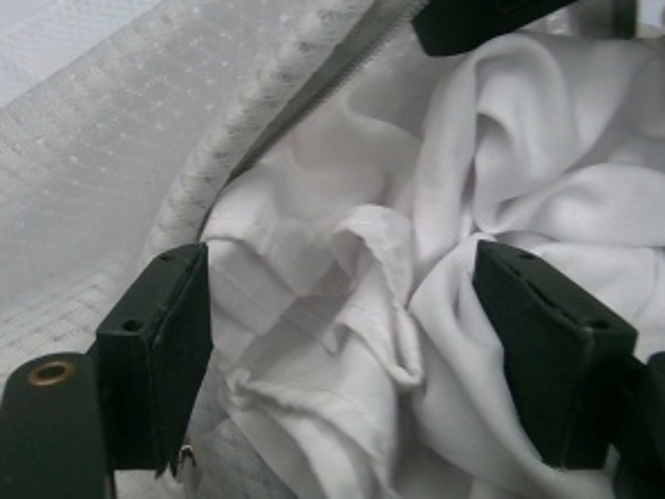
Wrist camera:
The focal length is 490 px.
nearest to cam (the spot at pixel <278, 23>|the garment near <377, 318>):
garment near <377, 318>
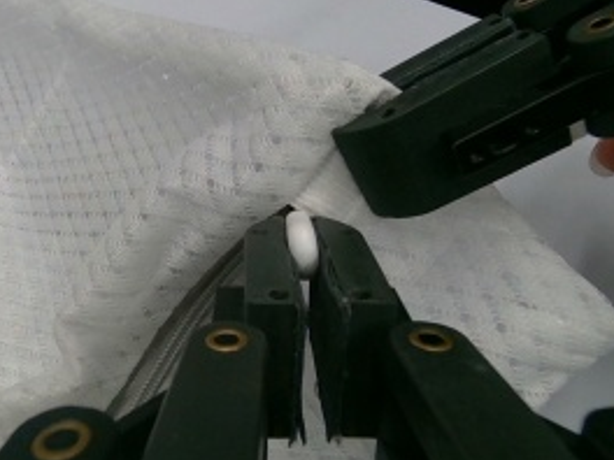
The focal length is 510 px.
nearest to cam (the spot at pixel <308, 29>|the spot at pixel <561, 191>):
spot at pixel <561, 191>
